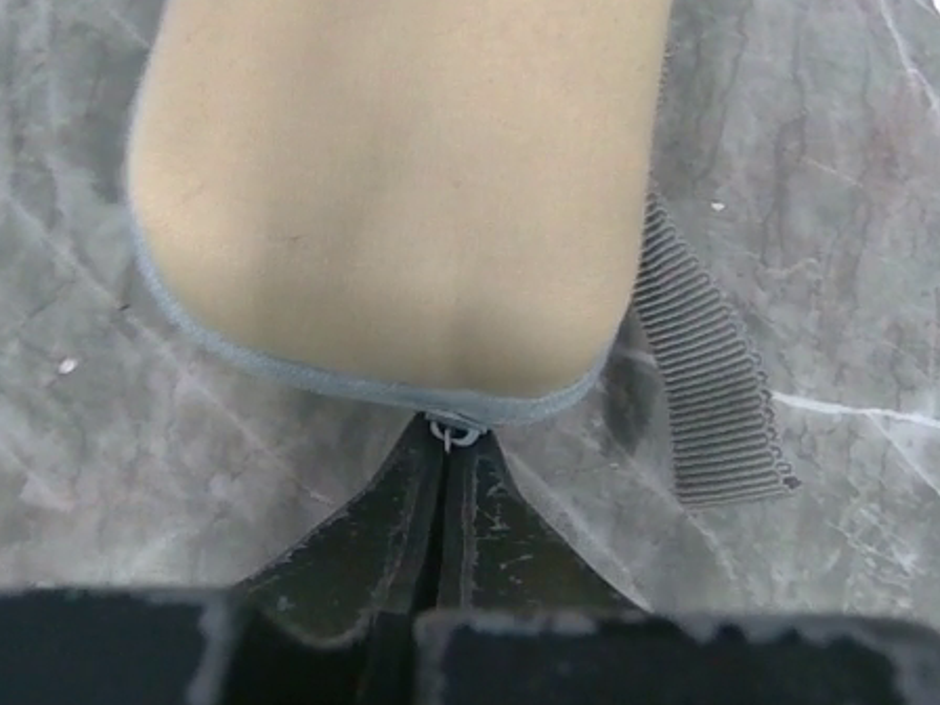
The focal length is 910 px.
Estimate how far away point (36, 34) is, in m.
0.16
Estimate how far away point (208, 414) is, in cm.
15.3
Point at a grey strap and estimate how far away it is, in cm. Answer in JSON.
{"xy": [733, 468], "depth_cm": 16.1}
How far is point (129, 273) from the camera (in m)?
0.15
